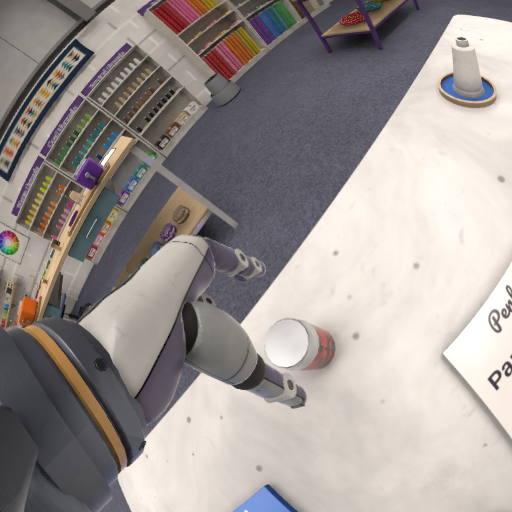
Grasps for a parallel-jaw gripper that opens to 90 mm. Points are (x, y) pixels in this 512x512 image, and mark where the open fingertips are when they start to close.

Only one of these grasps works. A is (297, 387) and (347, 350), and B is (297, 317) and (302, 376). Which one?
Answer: B

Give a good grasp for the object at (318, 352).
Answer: [[291, 379], [307, 313]]

